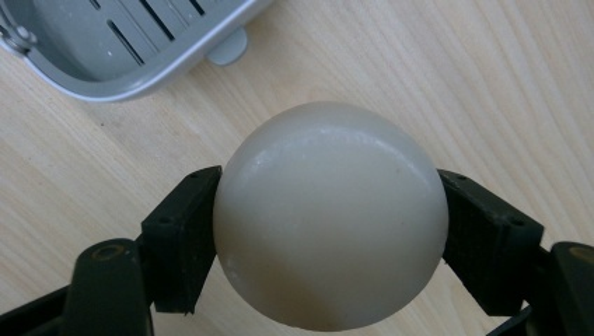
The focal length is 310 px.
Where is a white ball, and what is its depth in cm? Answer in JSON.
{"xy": [331, 206], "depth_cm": 7.5}
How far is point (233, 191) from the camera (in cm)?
7.7
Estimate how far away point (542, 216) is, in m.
0.210
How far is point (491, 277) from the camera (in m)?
0.070
